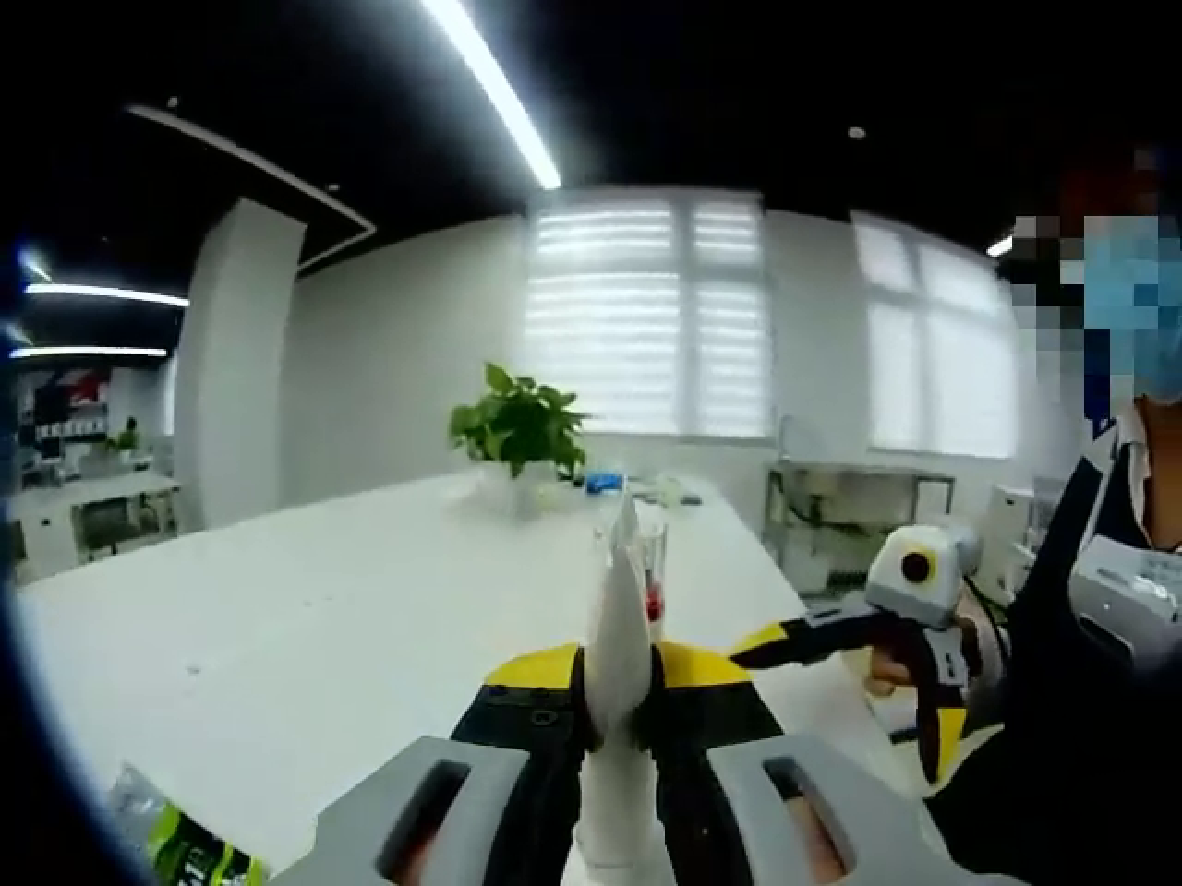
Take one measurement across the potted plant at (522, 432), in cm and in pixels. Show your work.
True span ≈ 30.9 cm
Edges: (486, 483), (554, 388)
Apparent span = sqrt((554 - 486)^2 + (483 - 388)^2) = 117 px
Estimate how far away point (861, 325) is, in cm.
209.9
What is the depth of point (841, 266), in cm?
208.7
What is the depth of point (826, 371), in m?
2.169
